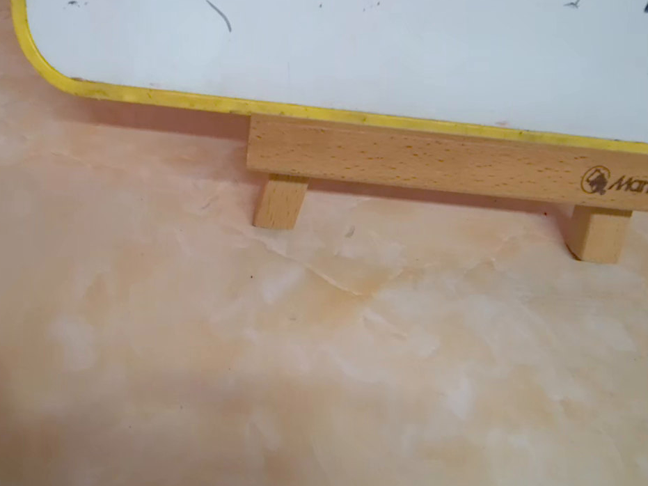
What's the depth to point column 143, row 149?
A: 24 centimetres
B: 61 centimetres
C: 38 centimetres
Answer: A
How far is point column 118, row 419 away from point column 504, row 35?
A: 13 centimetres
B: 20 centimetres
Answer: B
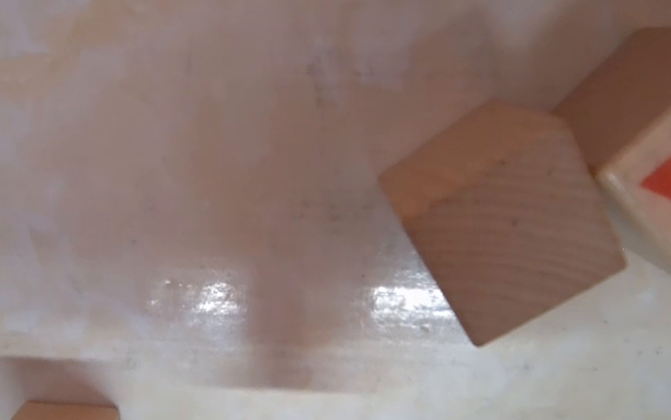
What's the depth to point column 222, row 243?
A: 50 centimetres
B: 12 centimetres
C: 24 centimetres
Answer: B
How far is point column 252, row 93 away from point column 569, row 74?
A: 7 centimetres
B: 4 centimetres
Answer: A
